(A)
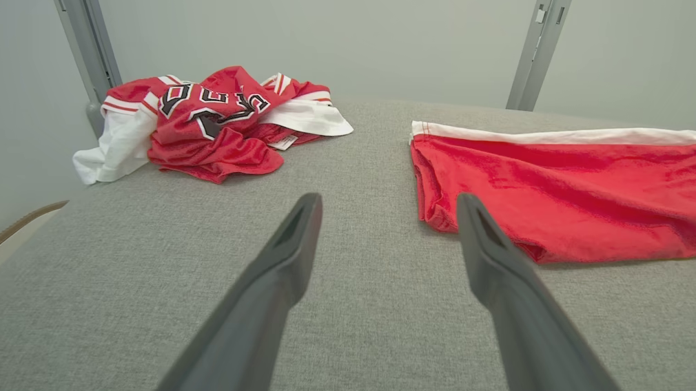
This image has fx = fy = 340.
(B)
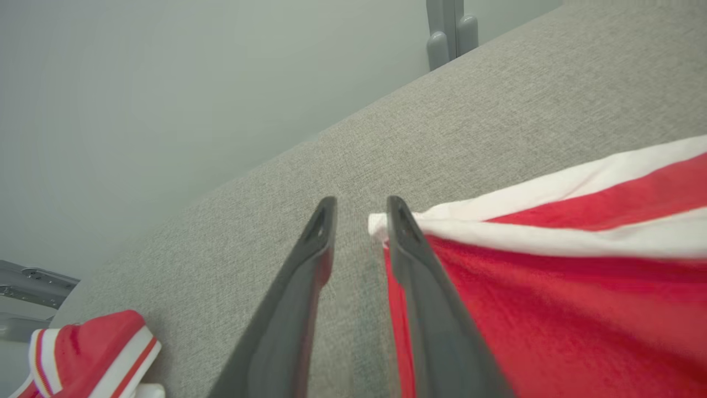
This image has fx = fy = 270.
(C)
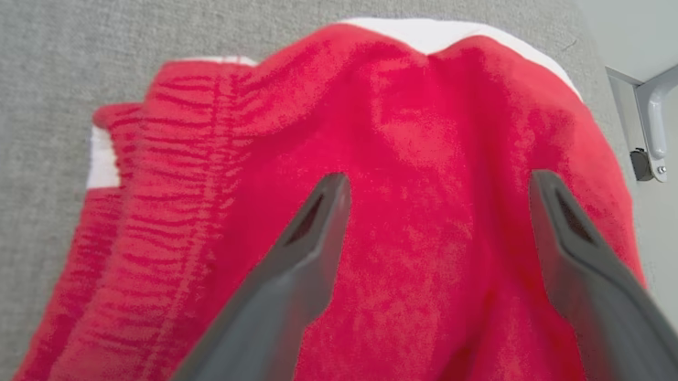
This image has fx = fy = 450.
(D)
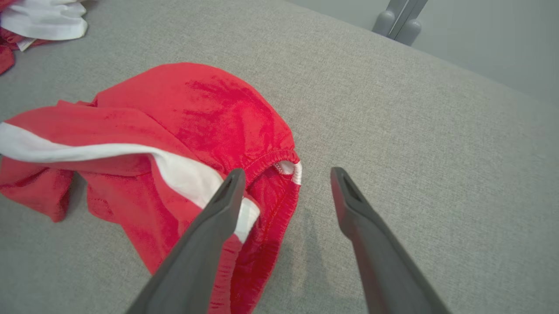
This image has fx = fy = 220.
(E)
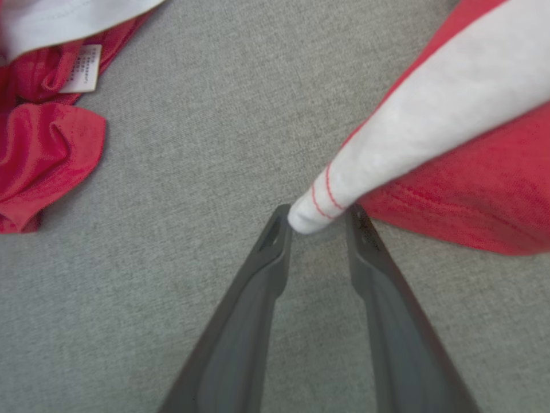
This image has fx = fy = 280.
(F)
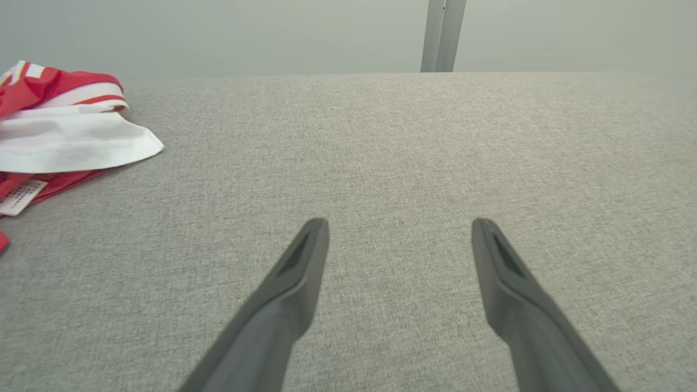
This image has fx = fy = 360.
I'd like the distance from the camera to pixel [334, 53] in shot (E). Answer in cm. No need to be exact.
12 cm

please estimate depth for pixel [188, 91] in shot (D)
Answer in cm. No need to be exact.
18 cm

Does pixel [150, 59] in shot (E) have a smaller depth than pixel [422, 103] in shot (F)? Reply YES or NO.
YES

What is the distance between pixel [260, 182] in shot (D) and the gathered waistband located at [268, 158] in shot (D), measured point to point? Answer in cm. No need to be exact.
3 cm

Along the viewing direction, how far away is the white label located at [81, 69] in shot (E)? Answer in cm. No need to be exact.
15 cm

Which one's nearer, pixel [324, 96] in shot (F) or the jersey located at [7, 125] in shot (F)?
the jersey located at [7, 125] in shot (F)

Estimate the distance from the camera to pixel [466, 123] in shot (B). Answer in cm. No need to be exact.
19 cm

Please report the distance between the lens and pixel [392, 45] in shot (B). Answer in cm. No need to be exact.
49 cm

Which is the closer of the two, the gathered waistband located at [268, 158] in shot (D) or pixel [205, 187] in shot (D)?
pixel [205, 187] in shot (D)

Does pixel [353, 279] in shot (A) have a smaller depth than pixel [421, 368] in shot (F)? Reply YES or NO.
NO

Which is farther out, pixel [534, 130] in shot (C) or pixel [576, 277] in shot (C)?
pixel [534, 130] in shot (C)

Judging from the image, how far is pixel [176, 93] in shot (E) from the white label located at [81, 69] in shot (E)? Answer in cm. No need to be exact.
6 cm

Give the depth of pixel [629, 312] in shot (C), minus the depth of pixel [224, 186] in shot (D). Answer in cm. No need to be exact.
-3 cm

